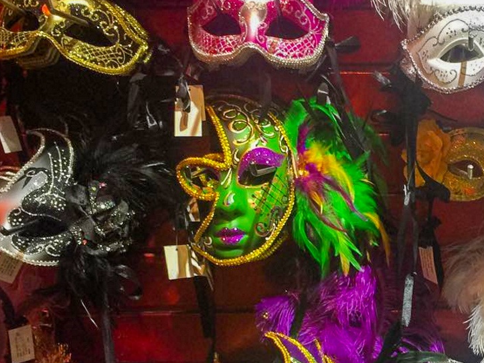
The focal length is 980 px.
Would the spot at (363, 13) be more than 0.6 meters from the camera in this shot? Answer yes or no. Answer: yes
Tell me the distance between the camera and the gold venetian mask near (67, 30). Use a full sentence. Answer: The gold venetian mask near (67, 30) has a depth from the camera of 1.17 meters.
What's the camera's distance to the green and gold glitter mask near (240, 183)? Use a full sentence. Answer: Seen from the camera, the green and gold glitter mask near (240, 183) lies at a depth of 1.20 meters.
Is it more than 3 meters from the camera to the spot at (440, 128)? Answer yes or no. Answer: no
